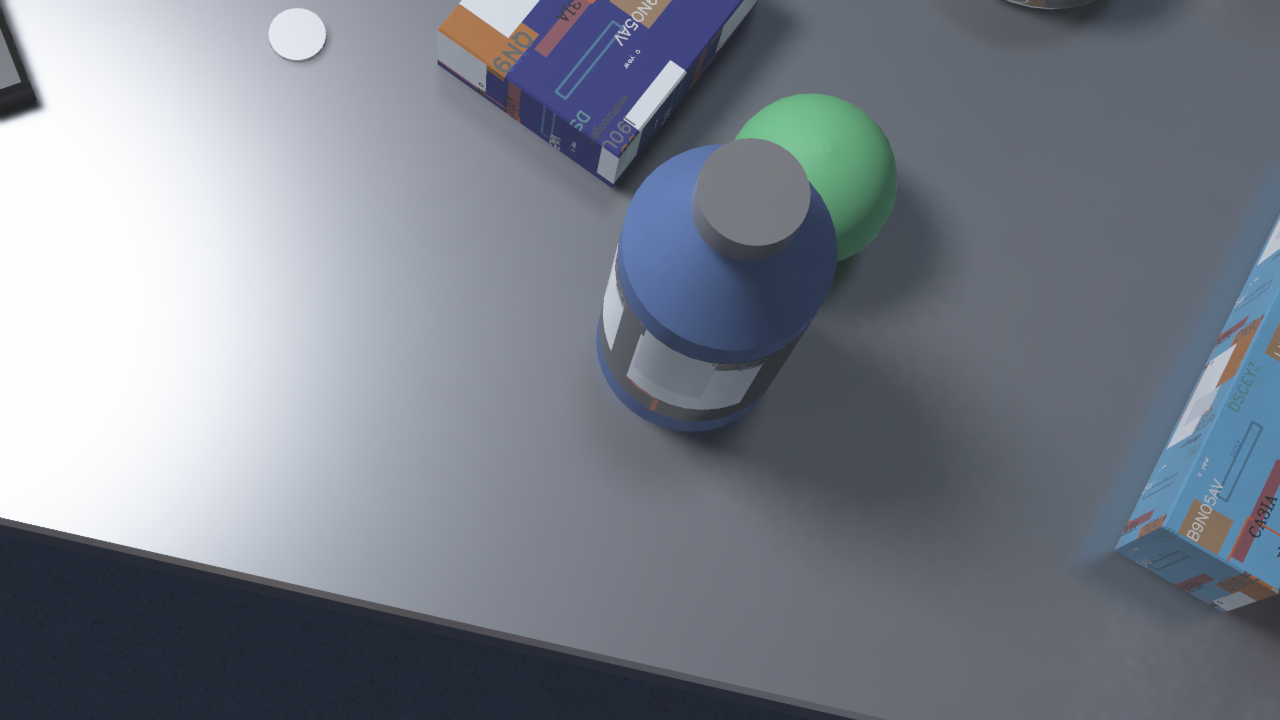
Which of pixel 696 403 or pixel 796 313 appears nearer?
pixel 796 313

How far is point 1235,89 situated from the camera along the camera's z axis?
664 millimetres

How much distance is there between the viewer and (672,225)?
503 millimetres

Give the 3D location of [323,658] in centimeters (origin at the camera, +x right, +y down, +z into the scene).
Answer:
(-25.6, 24.2, 149.2)

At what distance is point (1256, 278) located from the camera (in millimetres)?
631

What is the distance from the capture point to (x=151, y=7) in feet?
2.074

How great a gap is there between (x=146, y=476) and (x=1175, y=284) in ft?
1.161

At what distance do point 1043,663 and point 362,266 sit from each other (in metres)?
0.260

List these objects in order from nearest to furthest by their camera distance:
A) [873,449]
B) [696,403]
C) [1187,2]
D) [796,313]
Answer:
1. [796,313]
2. [696,403]
3. [873,449]
4. [1187,2]

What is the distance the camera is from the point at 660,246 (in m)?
0.507

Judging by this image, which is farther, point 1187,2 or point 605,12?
point 1187,2

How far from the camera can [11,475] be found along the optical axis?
1.920 feet

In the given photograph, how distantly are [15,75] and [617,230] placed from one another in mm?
205

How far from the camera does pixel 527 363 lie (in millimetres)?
611

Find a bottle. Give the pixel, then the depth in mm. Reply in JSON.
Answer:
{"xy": [713, 283], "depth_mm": 500}

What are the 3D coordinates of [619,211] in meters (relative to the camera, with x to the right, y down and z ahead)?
(-0.007, -0.051, 0.629)

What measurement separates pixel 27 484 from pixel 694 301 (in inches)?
9.08

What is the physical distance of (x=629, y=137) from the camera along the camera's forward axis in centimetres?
60.5
